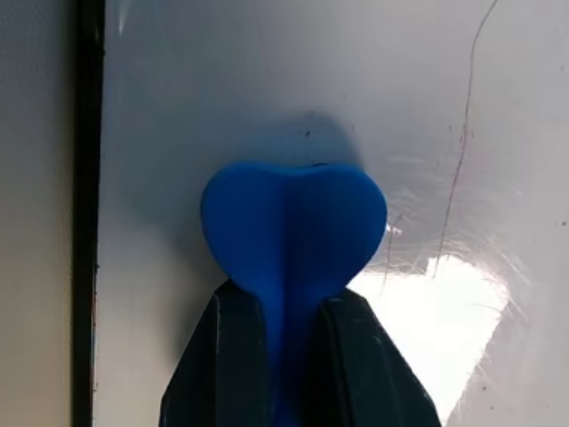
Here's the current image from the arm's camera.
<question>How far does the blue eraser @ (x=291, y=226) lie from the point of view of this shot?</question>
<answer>111 mm</answer>
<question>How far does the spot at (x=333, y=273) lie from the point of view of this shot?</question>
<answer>112 mm</answer>
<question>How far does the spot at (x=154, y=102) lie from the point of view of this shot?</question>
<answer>117 mm</answer>
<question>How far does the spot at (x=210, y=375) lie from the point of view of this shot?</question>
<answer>90 mm</answer>
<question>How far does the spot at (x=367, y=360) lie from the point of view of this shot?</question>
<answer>94 mm</answer>
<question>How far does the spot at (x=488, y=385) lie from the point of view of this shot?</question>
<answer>155 mm</answer>
